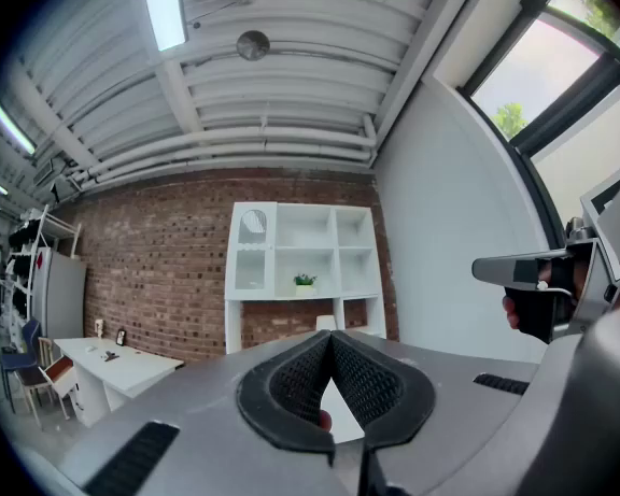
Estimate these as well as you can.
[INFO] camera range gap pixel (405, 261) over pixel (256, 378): 116.8cm
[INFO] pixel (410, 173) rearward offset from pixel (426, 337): 19.1cm
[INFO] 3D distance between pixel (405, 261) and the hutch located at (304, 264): 84.0cm
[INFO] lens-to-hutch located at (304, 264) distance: 126.0cm
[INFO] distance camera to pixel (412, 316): 109.0cm
